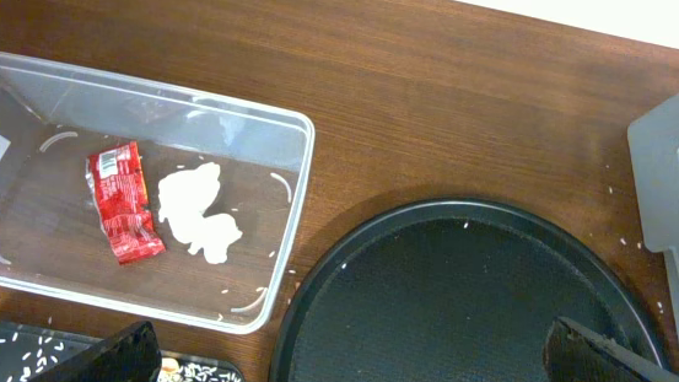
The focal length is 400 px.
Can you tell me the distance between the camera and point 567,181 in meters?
0.442

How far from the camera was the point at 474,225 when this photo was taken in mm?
413

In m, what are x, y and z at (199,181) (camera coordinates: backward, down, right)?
(-0.395, -0.009, -0.136)

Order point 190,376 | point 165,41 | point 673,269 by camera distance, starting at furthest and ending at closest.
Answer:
point 165,41, point 673,269, point 190,376

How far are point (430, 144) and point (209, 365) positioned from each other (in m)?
0.319

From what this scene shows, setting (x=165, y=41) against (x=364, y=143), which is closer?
(x=364, y=143)

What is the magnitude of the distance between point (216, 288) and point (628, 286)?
0.416 m

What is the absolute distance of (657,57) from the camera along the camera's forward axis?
520 millimetres

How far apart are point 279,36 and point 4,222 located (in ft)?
1.171

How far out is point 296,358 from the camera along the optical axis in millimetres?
359

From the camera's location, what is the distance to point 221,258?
1.226ft

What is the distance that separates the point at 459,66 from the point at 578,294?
0.298m

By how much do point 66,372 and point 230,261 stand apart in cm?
33.1

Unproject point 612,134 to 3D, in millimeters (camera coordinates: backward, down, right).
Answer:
(-469, -69, 332)

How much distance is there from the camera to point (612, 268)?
1.321 feet

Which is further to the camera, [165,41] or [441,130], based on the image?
[165,41]

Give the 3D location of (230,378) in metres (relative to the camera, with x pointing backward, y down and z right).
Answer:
(-0.350, 0.166, -0.096)

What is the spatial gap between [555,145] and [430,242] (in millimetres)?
202

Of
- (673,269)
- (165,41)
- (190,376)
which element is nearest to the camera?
(190,376)

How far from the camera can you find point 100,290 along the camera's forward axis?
0.380m

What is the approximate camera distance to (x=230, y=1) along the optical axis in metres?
0.529

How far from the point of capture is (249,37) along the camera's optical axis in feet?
1.663

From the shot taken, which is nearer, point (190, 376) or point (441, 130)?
point (190, 376)
